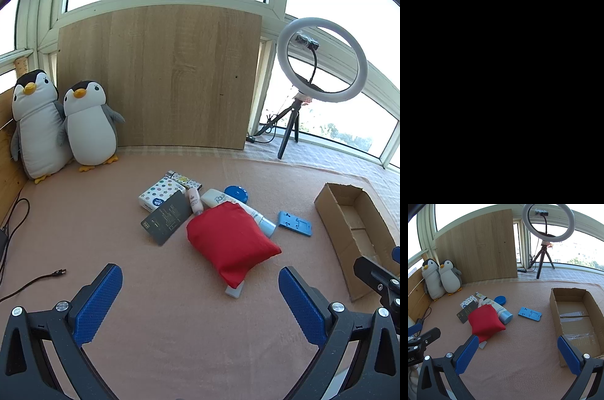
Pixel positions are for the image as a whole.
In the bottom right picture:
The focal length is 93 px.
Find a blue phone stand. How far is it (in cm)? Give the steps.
Pixel: (529, 313)
Opposite edges: (519, 310), (540, 317)
Size in pixels = sqrt((540 - 519)**2 + (317 - 310)**2) = 22 px
Physical size ~ 7.7 cm
Depth = focal length * physical size / size in pixels = 93 * 7.7 / 22 = 32.6 cm
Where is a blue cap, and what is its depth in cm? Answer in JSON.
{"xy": [506, 317], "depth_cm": 29.4}
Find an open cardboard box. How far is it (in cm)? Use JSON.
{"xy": [597, 309], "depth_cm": 23.9}
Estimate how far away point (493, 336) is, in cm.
28.0
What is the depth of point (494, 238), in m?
0.366
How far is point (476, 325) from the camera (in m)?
0.261
